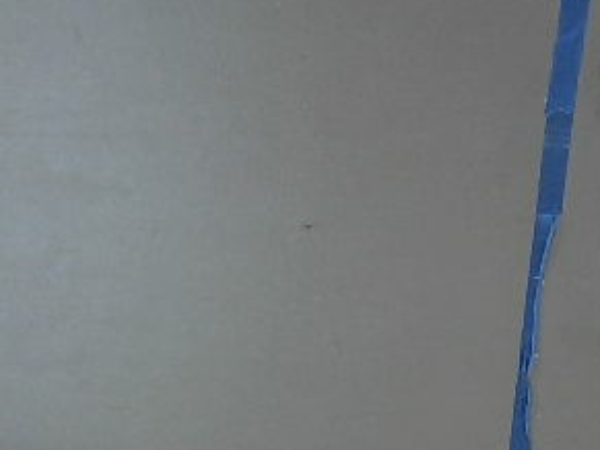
Can you tell if the point at <143, 182> is more than 20 centimetres away from the camera?
=> Yes
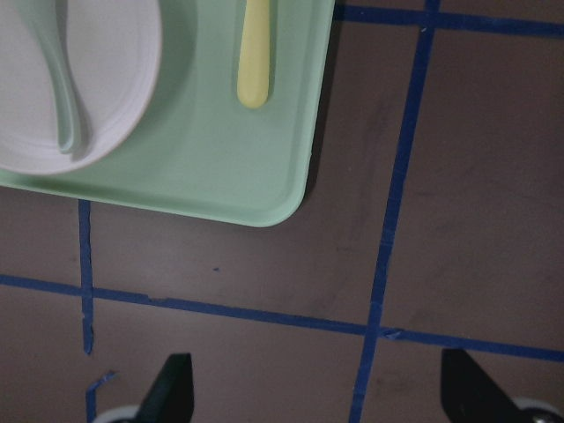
Can you tell if the point at <174, 144> is more than 40 centimetres away from the camera?
=> No
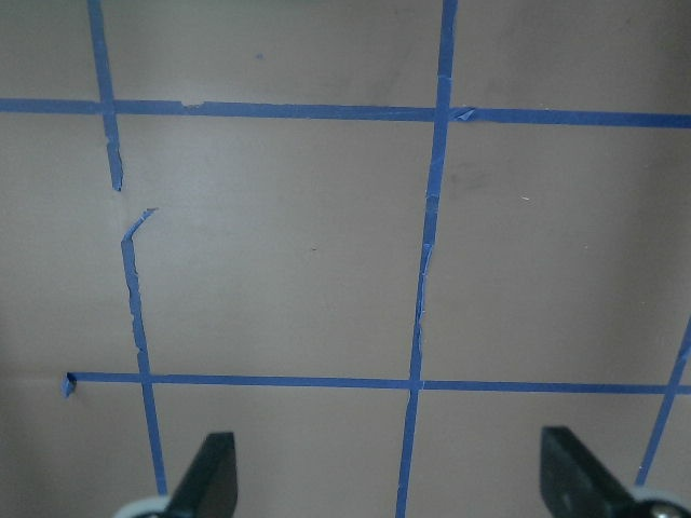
Can you tell if the point at <458, 19> is more than 23 centimetres away from the camera?
=> Yes
